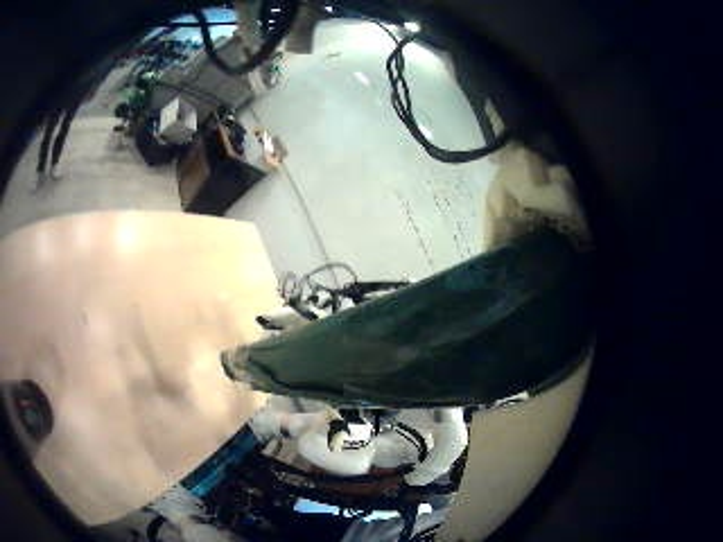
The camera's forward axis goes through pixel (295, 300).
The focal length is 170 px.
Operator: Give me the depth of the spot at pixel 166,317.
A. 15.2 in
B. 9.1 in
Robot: A. 15.2 in
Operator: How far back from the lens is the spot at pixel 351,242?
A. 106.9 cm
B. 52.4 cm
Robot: A. 106.9 cm
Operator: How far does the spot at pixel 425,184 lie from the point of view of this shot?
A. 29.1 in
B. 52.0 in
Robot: A. 29.1 in
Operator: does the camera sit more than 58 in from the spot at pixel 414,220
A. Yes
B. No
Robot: B. No
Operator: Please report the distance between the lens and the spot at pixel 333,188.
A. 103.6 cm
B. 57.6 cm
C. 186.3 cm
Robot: A. 103.6 cm
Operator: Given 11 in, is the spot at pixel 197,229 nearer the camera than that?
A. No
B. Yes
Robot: A. No
